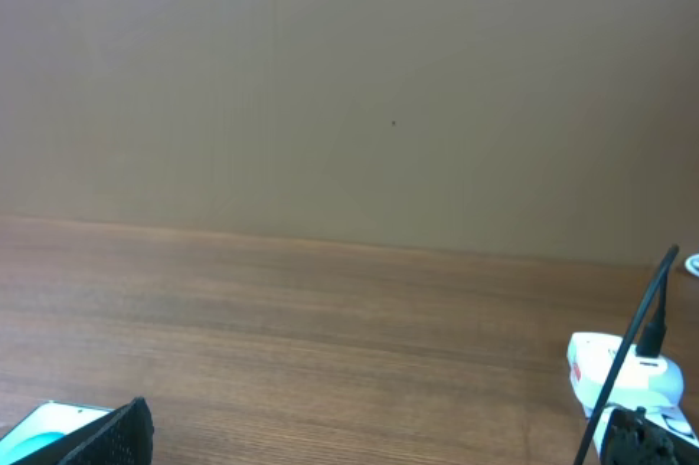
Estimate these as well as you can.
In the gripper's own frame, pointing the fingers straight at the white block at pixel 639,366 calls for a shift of 7 in to the right and 5 in down.
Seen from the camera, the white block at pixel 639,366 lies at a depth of 13 in.
